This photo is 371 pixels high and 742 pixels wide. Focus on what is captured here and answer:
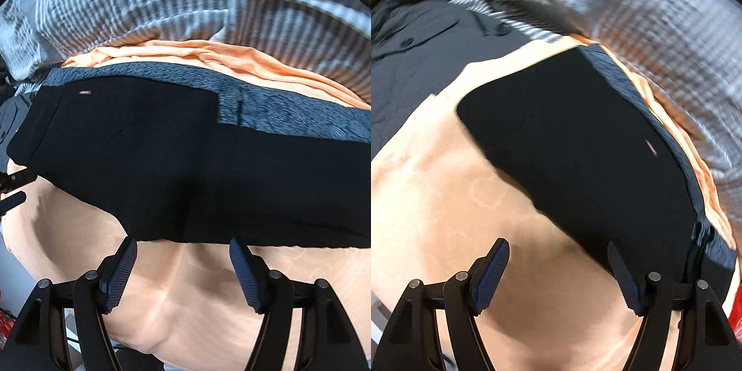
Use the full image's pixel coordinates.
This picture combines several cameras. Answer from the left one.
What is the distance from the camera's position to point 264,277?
0.230 ft

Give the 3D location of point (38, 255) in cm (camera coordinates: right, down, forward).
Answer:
(-27.2, 12.4, 22.3)

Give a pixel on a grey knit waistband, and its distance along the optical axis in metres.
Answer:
[302, 117], 0.141 metres

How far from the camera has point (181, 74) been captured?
0.180 meters

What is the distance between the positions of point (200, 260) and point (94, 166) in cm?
15.6

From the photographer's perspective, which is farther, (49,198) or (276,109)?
(49,198)

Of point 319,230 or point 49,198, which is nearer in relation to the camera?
point 319,230

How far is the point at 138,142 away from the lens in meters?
0.180

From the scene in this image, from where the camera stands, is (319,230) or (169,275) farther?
(169,275)

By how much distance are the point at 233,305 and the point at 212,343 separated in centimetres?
5.9

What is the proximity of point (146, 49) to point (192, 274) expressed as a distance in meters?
0.333

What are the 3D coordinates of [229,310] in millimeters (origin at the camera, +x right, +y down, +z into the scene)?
(46, 129, 146)

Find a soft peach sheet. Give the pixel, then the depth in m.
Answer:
[201, 300], 0.163 m

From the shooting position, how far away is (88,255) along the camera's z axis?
200 mm

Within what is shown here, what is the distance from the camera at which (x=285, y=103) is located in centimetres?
14.7

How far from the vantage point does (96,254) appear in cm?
19.9

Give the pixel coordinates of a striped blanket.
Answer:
(244, 24)

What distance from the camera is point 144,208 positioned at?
0.556ft

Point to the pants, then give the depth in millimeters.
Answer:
(201,171), 163 millimeters

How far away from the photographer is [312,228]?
13.2 centimetres

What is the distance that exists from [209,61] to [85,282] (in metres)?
0.290
